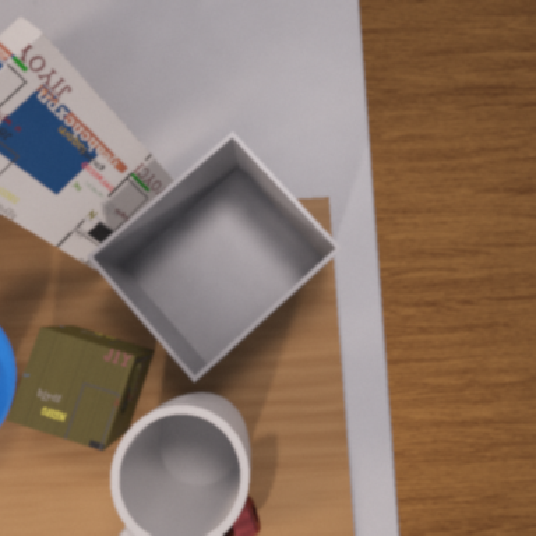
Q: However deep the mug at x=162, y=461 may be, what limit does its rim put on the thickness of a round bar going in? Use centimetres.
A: about 7.0 centimetres
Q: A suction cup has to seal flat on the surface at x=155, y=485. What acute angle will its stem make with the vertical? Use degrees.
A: about 85°
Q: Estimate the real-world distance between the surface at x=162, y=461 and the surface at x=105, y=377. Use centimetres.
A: about 8.3 centimetres
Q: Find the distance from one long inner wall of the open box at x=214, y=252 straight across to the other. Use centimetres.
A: about 10.0 centimetres
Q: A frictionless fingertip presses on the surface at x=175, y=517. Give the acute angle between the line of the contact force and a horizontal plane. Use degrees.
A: about 3°
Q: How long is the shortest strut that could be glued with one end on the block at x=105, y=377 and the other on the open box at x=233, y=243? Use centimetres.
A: about 2.1 centimetres
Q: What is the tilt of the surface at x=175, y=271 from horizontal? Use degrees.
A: about 0°
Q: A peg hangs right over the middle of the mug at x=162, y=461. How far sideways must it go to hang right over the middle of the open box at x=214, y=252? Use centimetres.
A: about 13.2 centimetres
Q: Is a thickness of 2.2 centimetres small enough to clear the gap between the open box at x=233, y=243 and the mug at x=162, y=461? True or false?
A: false
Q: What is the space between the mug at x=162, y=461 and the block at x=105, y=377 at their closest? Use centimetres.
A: about 1.4 centimetres
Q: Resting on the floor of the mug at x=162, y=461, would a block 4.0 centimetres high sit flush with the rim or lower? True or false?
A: true
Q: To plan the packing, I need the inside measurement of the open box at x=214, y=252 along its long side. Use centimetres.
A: about 11.9 centimetres
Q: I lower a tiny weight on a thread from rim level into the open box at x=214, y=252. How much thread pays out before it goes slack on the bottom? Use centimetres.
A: about 5.6 centimetres
